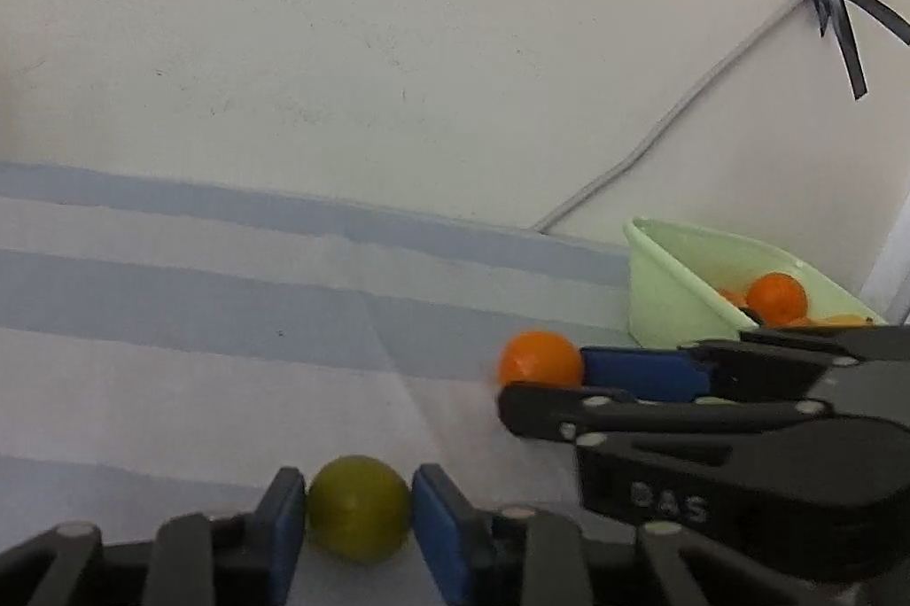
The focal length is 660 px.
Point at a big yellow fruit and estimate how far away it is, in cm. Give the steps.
Location: (357, 499)
Edges: (358, 455), (358, 562)
Span in the image = 562 - 455 = 107 px
Actual span ≈ 2.5 cm
Depth = focal length × actual span / span in the image = 660 × 2.5 / 107 = 15.4 cm
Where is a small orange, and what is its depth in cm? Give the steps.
Location: (539, 355)
Edges: (499, 357), (581, 359)
Span in the image = √((581 - 499)² + (359 - 357)²) = 82 px
Actual span ≈ 2.9 cm
Depth = focal length × actual span / span in the image = 660 × 2.9 / 82 = 23.3 cm
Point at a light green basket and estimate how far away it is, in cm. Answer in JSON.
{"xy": [682, 279], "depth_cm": 26.2}
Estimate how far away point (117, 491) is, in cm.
16.2
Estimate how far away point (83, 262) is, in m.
0.256
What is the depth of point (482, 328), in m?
0.286
